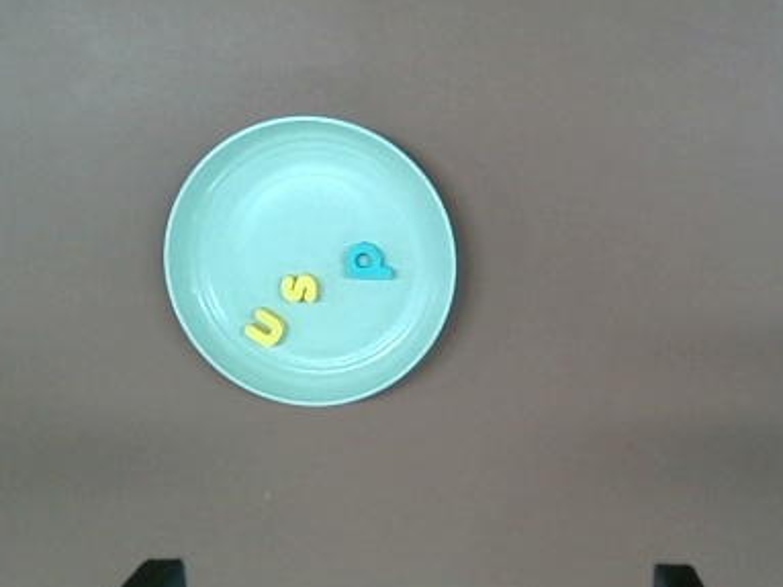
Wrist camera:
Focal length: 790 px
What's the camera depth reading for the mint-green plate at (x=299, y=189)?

From the lens, the mint-green plate at (x=299, y=189) is about 0.549 m away.

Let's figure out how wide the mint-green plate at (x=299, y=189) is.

The mint-green plate at (x=299, y=189) measures 0.198 m across.

